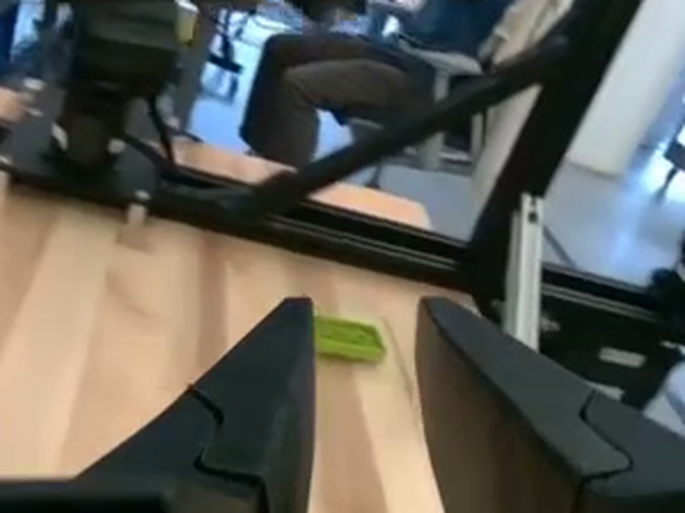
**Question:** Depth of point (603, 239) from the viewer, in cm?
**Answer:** 345.6 centimetres

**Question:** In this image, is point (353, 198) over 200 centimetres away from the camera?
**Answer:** no

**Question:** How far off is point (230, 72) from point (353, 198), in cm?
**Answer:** 276.0 centimetres

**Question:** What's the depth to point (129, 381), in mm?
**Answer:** 432 millimetres

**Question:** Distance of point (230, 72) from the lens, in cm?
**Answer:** 335.1 centimetres

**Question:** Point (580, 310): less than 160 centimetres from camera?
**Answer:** yes

